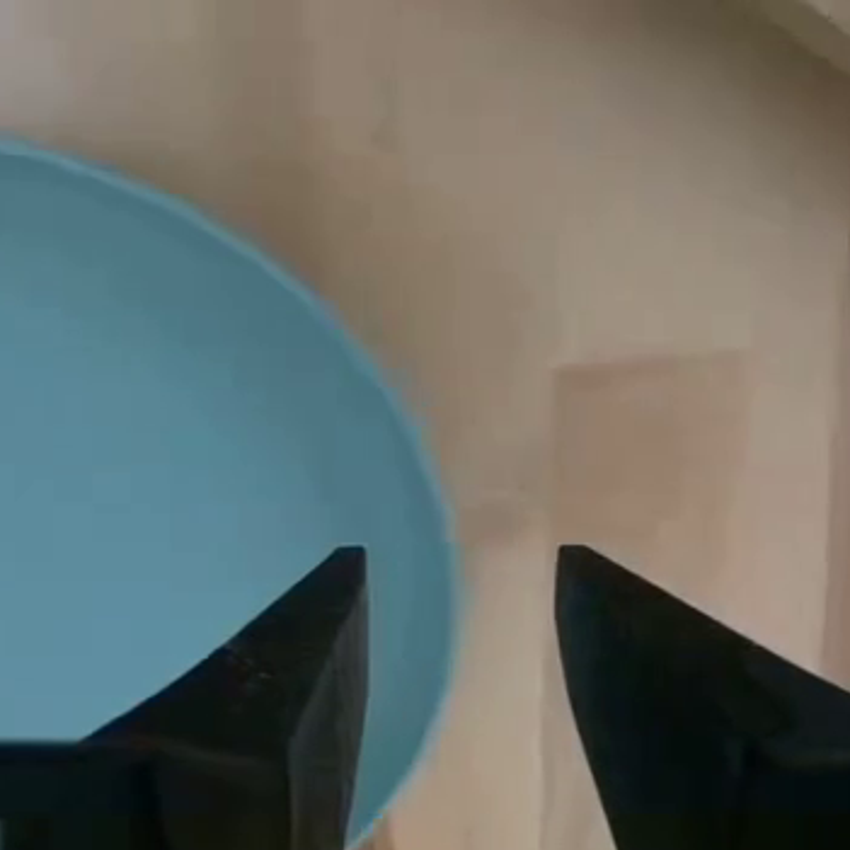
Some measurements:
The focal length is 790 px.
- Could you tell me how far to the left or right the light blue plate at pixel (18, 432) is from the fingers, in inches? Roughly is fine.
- left by 3 inches
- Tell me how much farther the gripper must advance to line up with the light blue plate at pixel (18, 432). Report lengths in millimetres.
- 46 millimetres
